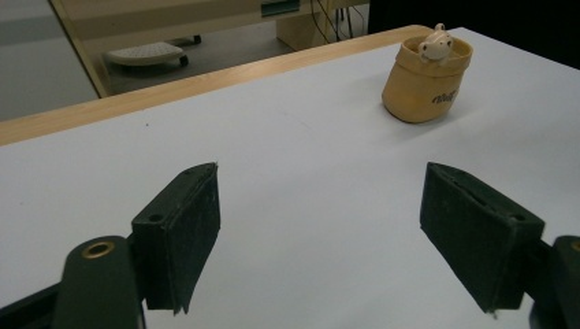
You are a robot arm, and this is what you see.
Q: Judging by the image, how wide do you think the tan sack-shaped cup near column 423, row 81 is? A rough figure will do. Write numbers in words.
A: seventy-five millimetres
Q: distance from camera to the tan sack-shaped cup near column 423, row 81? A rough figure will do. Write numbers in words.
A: three hundred twelve millimetres
